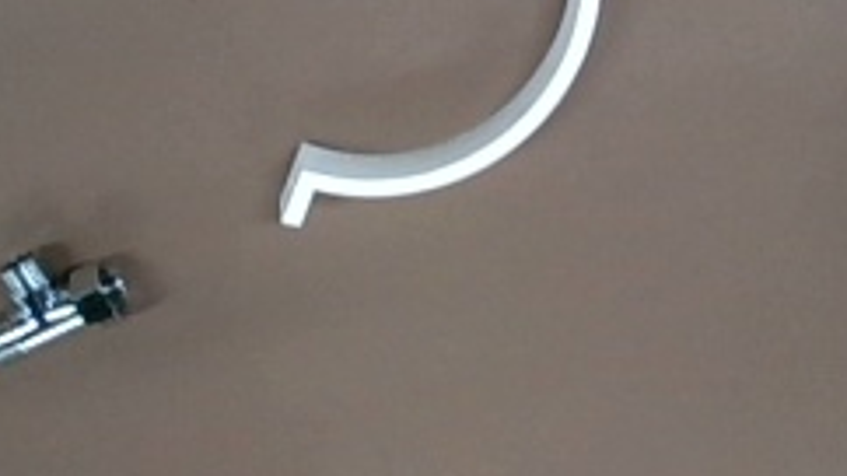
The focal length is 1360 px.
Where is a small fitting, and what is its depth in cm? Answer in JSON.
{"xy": [50, 306], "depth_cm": 52.7}
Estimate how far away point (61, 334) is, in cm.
53.4
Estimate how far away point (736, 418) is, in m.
0.57
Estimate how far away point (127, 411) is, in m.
0.56
